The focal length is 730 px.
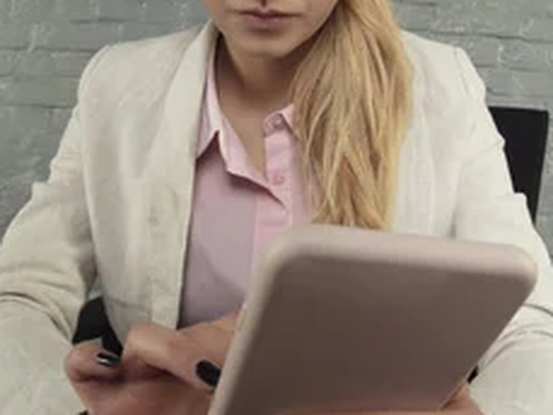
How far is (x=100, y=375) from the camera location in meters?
0.32

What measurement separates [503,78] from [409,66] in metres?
0.05

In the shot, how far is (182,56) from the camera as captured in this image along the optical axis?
34 cm

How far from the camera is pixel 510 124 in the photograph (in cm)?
35

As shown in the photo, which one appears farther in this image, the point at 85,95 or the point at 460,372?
the point at 85,95

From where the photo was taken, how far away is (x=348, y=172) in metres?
0.33

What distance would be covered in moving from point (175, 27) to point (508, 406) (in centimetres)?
24

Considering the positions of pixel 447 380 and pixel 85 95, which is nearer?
pixel 447 380

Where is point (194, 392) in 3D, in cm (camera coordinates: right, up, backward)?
(-4, -8, -33)

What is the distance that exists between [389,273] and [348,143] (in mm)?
116

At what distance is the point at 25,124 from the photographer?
35cm

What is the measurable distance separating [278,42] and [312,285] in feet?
0.45

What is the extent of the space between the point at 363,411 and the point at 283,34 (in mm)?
165

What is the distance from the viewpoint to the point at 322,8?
319 millimetres

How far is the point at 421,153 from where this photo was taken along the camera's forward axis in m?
0.34

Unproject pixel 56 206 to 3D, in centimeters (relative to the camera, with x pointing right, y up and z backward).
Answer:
(-10, 0, -35)

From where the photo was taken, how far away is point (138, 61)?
1.12ft

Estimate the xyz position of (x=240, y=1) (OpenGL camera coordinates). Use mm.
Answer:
(-15, 89, -314)

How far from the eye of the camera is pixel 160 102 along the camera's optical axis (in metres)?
0.34

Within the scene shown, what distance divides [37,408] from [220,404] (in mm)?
124
